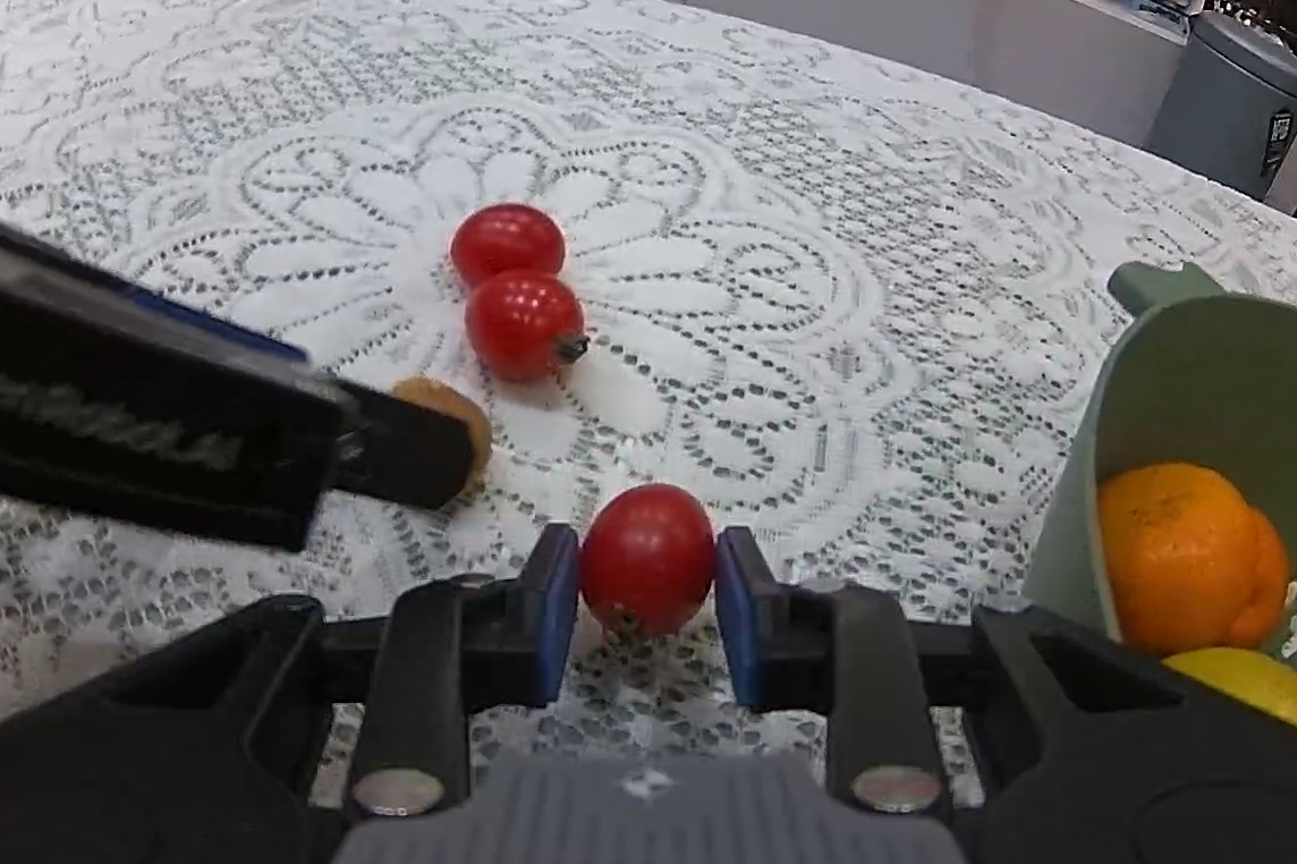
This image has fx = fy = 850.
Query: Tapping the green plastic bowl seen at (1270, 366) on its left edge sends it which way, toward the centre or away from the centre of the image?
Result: Away from the centre
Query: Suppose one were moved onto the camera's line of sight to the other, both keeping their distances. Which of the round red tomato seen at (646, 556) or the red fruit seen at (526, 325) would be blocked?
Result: The red fruit
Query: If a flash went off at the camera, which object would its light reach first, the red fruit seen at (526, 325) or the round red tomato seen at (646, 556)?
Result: The round red tomato
